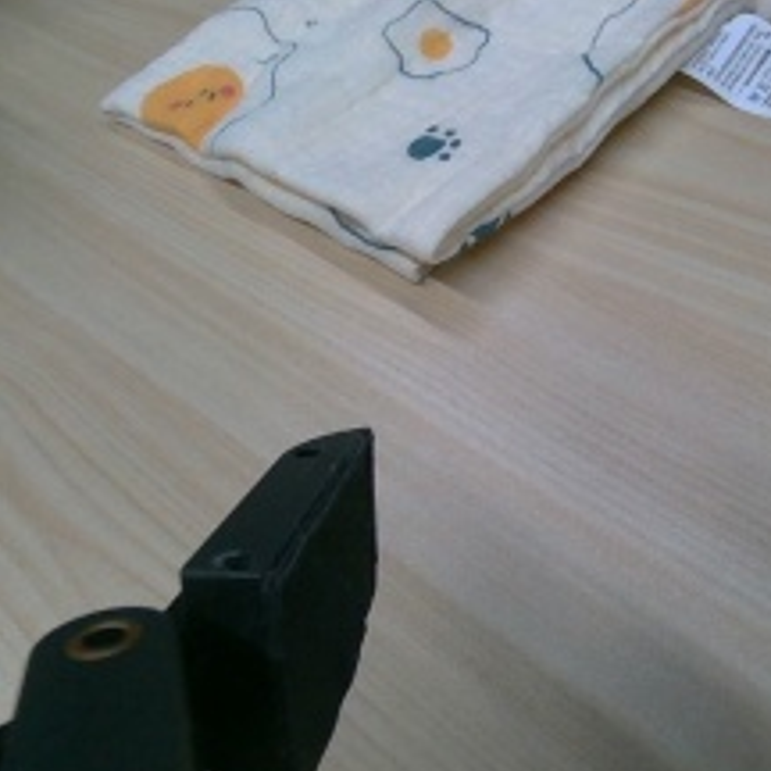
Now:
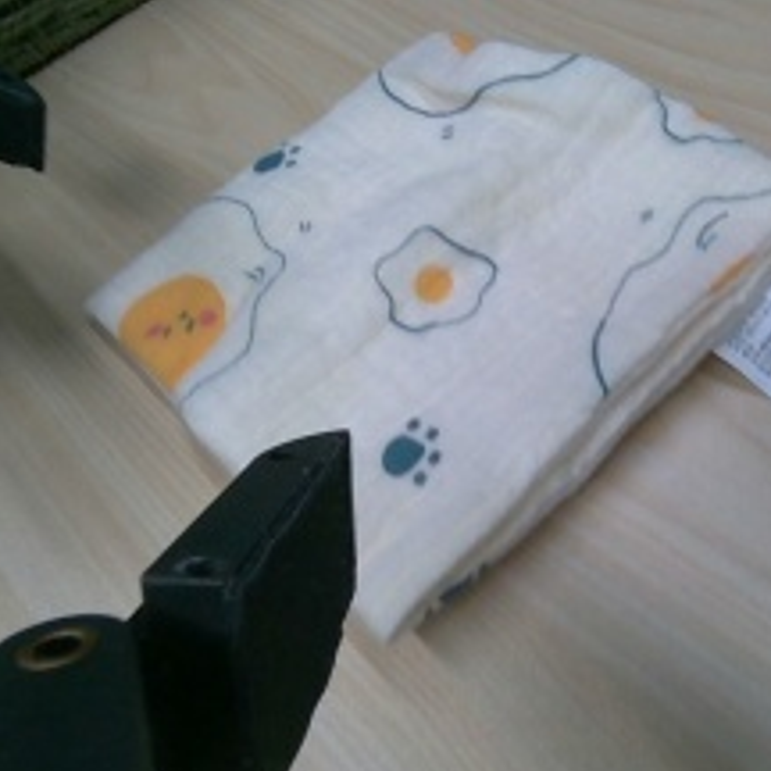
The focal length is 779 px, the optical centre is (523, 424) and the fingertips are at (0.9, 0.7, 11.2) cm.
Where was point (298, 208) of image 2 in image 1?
[303, 9]
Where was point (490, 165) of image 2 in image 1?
out of view
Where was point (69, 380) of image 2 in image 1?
[88, 164]
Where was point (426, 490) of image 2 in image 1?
[451, 162]
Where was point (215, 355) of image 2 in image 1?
[240, 108]
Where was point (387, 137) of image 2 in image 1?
out of view
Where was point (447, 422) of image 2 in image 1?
[462, 124]
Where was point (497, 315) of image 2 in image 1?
[494, 61]
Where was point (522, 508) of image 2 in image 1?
[538, 166]
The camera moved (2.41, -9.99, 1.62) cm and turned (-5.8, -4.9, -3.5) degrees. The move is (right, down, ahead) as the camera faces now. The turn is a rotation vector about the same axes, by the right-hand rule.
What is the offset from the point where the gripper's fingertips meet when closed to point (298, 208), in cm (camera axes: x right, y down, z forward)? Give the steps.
Match in image 1: (303, 9)
Lens distortion: small
Corrected for the turn = (303, 9) rotated by (5.8, 4.9, 3.5) degrees = (391, -100)
Parallax in y = -100 - 208 = -308 px
Pixels from centre = -100 - 424 = -524 px
Depth = (focal length * move down - pixels from centre * move ahead) / parallax = (779 * (-9.99) - (-524) * 1.62) / (-308) = (-7782.21 - (-848.88)) / (-308) = -6933.33 / (-308) = 22.5 cm
Right of the camera = (x - centre x) * depth / focal length = (298 - 523) * 22.5 / 779 = -6.5 cm
Down from the camera = (y - centre y) * depth / focal length = (208 - 424) * 22.5 / 779 = -6.2 cm
Offset = (right, down, depth) - fingertips = (-6.5, -6.2, 22.5) - (0.9, 0.7, 11.2) = (-7.4, -6.9, 11.3) cm
Would the fingertips close on that exact spot? no
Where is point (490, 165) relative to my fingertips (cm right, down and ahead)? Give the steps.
Match in image 1: out of view, so can't triangulate
Depth ~ 21.0 cm
Right of the camera = (x - centre x) * depth / focal length = (490 - 523) * 21.0 / 779 = -0.9 cm
Down from the camera = (y - centre y) * depth / focal length = (165 - 424) * 21.0 / 779 = -7.0 cm
Offset = (right, down, depth) - fingertips = (-0.9, -7.0, 21.0) - (0.9, 0.7, 11.2) = (-1.8, -7.7, 9.8) cm
Would the fingertips close on that exact spot? no
